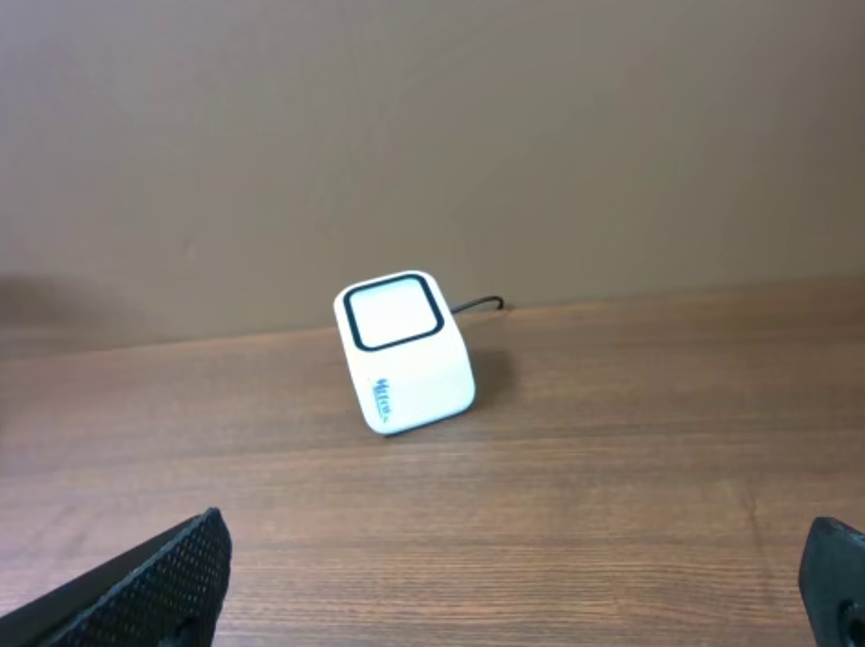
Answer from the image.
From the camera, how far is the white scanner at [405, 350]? 45.4 centimetres
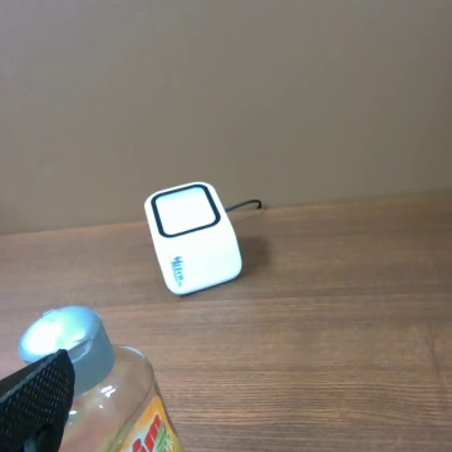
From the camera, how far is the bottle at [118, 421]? 16.9 centimetres
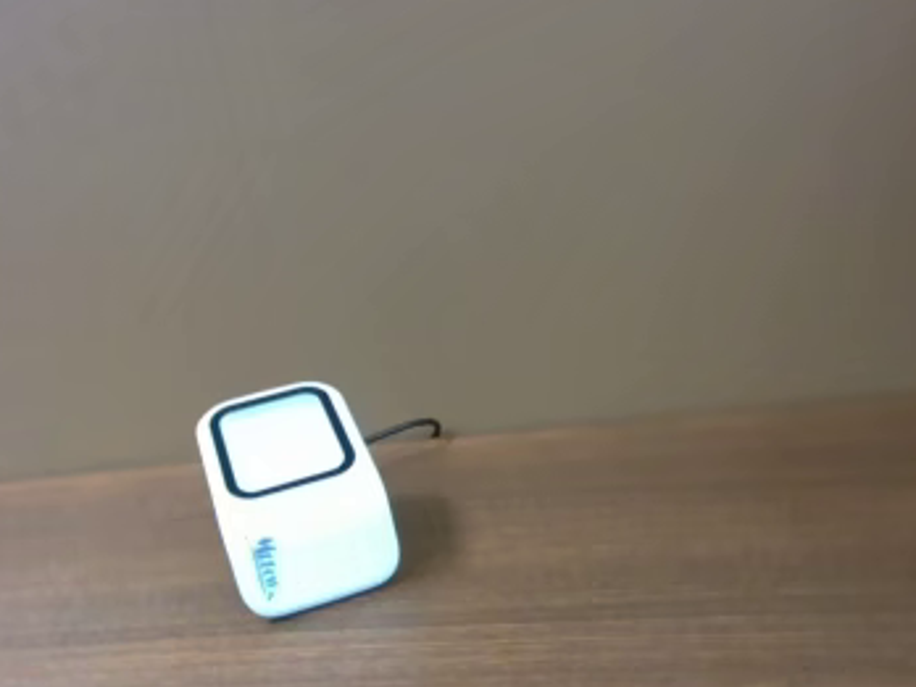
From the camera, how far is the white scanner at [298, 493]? 45.6 centimetres
